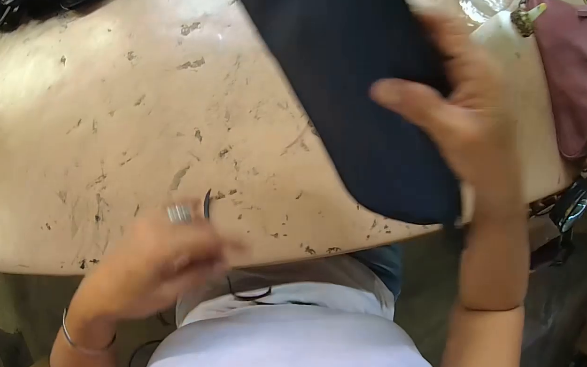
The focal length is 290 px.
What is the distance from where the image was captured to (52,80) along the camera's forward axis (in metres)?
0.25

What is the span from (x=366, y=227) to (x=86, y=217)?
0.30 m

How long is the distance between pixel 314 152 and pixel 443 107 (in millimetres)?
164

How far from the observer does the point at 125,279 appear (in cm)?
14.9

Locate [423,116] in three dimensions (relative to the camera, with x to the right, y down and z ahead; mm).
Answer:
(65, -33, 130)

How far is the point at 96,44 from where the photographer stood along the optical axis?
253 mm

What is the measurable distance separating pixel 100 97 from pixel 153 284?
0.23 metres

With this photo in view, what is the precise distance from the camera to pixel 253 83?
27.2cm

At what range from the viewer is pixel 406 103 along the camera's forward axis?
0.13 meters

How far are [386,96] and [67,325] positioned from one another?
286 millimetres

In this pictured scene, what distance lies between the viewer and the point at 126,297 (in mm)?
151

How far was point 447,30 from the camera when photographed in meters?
0.11

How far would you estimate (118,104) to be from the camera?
0.852ft

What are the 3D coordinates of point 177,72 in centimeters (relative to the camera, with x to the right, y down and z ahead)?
(-11.8, -11.6, 26.5)

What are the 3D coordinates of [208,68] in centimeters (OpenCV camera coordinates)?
(-8.4, -11.8, 26.8)

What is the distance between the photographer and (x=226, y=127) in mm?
271
